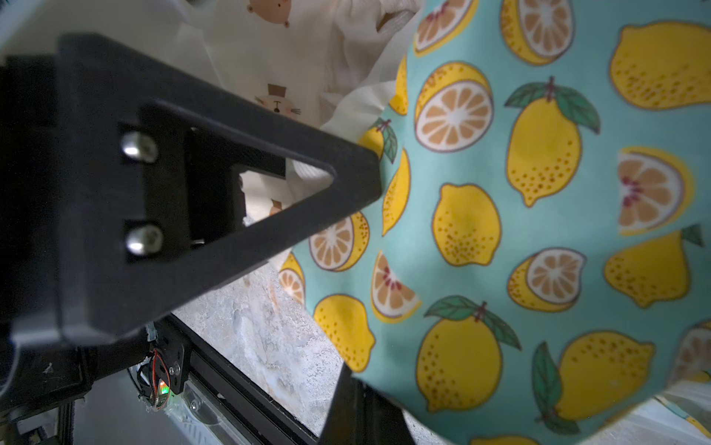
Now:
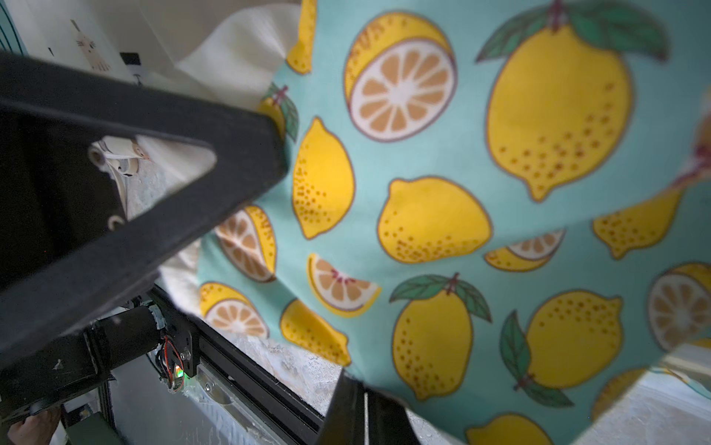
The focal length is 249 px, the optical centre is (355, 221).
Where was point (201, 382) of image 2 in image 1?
[186, 400]
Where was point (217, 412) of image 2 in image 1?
[201, 433]
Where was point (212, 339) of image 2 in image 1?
[205, 354]
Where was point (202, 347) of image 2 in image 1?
[193, 362]
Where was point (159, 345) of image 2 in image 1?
[147, 358]
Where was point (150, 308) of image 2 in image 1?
[145, 320]
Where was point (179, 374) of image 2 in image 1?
[163, 391]
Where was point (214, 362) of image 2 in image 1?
[204, 378]
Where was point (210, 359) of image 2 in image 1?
[200, 375]
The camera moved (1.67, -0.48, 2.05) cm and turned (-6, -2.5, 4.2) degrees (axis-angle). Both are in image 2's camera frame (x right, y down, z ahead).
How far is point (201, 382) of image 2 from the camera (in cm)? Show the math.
Match in image 1: (186, 400)
Lens distortion: small, but non-square pixels can throw off triangulation
Estimated depth ≈ 33.5 cm
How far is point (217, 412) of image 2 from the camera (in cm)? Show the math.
Match in image 1: (201, 433)
Lens distortion: small, but non-square pixels can throw off triangulation
Estimated depth ≈ 32.1 cm
